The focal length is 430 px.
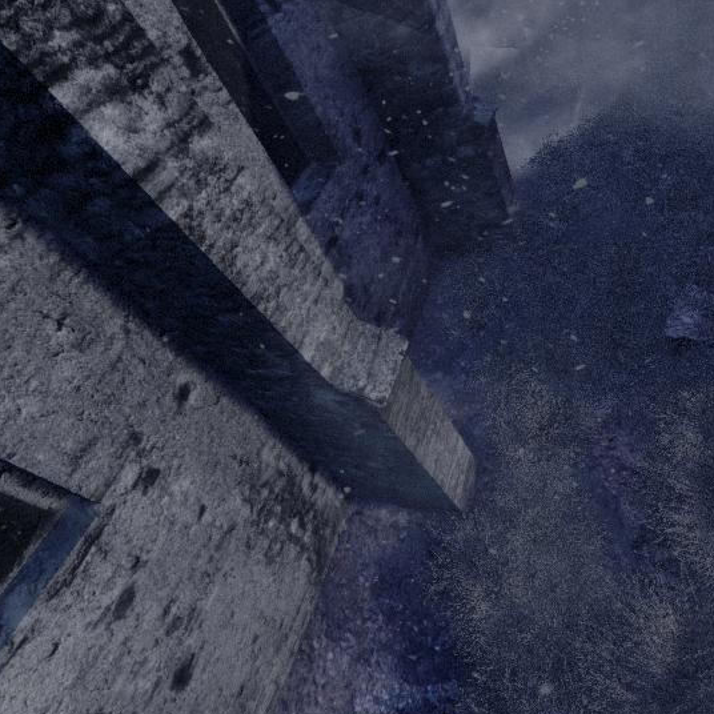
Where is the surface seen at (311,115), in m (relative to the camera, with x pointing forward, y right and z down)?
(4.75, -0.51, -2.75)

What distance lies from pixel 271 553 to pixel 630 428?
3709 millimetres

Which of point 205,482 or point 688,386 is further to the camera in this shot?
point 688,386

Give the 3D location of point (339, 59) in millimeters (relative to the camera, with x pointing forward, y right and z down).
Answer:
(5062, -212, -3646)

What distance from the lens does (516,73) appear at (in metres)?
10.3

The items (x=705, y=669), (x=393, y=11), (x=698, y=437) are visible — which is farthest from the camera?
(x=393, y=11)

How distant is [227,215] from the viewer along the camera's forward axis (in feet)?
7.91

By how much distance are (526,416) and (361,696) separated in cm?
299

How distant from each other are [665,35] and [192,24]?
9.54m

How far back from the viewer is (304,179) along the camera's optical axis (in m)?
5.07

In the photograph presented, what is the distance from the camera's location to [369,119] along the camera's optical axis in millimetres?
5602

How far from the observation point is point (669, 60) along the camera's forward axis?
25.0ft

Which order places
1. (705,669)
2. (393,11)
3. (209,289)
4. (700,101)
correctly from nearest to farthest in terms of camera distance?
(209,289) → (705,669) → (393,11) → (700,101)

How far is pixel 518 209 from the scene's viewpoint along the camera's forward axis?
6577mm

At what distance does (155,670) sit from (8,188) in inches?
131

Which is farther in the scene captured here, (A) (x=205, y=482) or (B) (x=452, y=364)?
(B) (x=452, y=364)

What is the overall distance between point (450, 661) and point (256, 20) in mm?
6225

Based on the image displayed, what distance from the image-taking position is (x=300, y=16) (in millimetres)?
4505

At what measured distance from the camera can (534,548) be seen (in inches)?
144

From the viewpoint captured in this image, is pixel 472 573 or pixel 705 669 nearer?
pixel 705 669

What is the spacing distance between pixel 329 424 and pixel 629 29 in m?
10.6

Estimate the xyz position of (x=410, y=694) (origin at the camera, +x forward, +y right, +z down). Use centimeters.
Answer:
(374, 47, 286)

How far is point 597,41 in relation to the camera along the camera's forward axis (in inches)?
339
